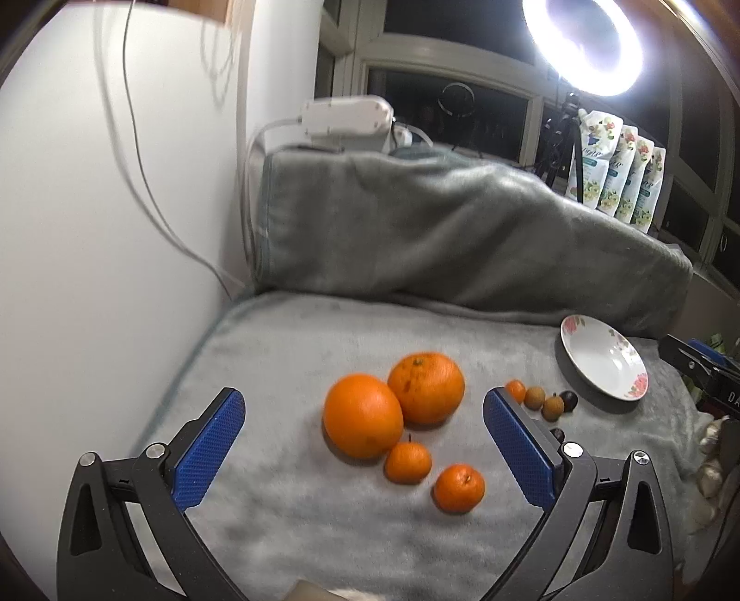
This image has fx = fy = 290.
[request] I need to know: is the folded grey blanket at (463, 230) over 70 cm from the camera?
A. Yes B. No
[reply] B. No
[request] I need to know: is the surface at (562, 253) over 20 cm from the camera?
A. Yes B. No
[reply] A. Yes
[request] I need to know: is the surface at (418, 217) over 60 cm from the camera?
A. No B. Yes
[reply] A. No
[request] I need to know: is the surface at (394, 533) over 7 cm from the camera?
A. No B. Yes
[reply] B. Yes
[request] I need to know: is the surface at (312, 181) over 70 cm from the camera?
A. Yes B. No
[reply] B. No
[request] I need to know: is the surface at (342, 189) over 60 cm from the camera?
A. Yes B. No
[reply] B. No
